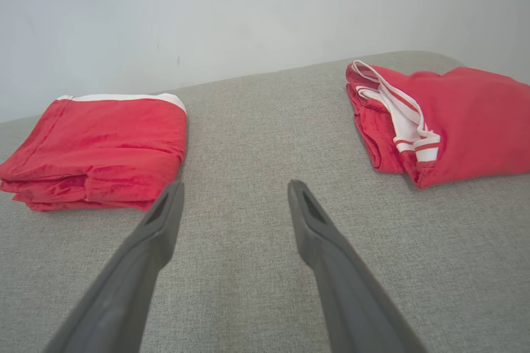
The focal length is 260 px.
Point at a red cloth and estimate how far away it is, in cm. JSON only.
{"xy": [96, 160], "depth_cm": 22.2}
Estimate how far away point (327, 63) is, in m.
0.43
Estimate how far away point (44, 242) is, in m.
0.23
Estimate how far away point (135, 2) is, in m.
0.50
